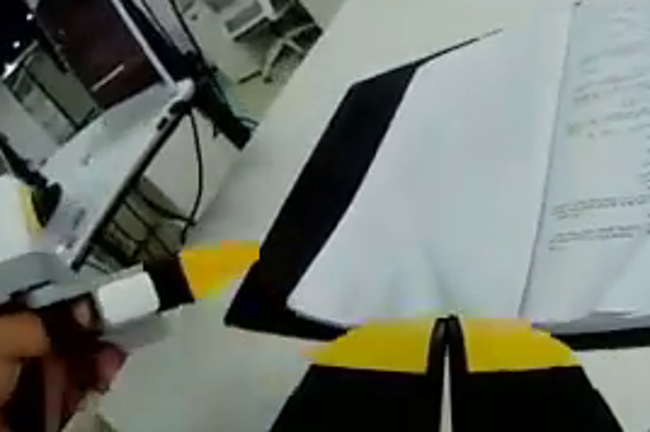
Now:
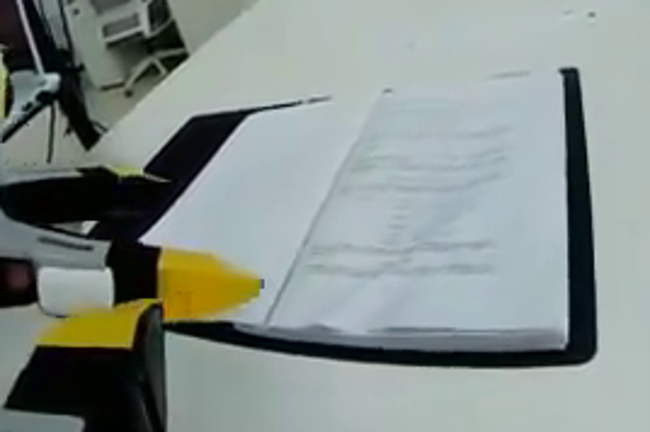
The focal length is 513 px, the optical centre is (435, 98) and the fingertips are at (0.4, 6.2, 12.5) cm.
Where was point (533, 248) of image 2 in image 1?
out of view
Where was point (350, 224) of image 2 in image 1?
[595, 170]
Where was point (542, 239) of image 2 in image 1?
out of view
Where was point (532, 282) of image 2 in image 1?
out of view
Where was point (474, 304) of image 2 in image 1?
out of view
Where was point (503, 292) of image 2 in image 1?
out of view
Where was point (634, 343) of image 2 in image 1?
out of view
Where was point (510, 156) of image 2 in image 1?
out of view
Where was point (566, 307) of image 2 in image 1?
out of view
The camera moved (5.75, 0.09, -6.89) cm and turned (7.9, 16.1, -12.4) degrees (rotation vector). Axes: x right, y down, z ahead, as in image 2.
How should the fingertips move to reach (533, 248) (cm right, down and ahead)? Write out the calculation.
In image 1: out of view, so can't triangulate
Depth: about 29.5 cm
Right of the camera: about 5.9 cm
Down from the camera: about 9.0 cm
Offset = (right, down, depth) - fingertips = (5.9, 9.0, 29.5) - (0.4, 6.2, 12.5) = (5.5, 2.8, 17.0) cm
If I closed now, would that point be between the fingertips? no
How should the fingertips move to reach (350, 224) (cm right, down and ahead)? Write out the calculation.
In image 1: (595, 170)
Lens distortion: too large to triangulate
Depth: about 35.8 cm
Right of the camera: about -6.1 cm
Down from the camera: about 9.0 cm
Offset = (right, down, depth) - fingertips = (-6.1, 9.0, 35.8) - (0.4, 6.2, 12.5) = (-6.5, 2.8, 23.3) cm
If I closed now, would that point be between the fingertips? no
